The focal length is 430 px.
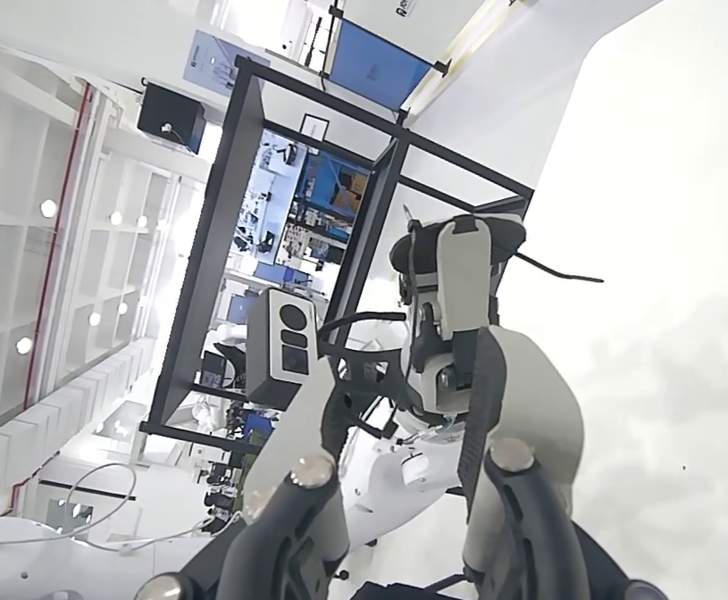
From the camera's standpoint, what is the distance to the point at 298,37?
15.949 ft

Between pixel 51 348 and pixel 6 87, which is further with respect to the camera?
pixel 51 348

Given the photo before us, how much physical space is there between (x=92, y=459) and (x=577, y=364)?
5.07m

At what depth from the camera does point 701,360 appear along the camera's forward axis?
0.28m

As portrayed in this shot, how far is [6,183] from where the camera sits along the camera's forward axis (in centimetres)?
355.5

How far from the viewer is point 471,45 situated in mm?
3298

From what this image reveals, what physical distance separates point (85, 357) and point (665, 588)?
18.187ft

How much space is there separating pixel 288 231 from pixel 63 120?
7.006 ft

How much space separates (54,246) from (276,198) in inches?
82.95

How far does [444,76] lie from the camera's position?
379.8 cm

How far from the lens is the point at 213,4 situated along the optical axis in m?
4.95

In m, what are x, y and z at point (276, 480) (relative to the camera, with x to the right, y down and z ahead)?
(-0.019, 0.038, 0.092)

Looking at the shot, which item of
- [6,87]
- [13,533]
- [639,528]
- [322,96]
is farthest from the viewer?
[6,87]

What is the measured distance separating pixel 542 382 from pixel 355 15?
397.7 centimetres

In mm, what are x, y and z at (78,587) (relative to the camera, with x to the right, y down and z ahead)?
(-264, 263, 398)

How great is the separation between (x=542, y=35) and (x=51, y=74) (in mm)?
3728

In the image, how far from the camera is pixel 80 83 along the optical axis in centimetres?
398.1

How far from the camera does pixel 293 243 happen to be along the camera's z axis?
3.68 metres

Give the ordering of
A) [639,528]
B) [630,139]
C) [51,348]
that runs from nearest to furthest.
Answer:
1. [639,528]
2. [630,139]
3. [51,348]

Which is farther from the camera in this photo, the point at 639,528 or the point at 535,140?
the point at 535,140

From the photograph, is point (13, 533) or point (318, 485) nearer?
point (318, 485)

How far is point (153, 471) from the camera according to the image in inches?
159.13

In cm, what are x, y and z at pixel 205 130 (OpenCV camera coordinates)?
(-110.4, -116.7, 320.2)
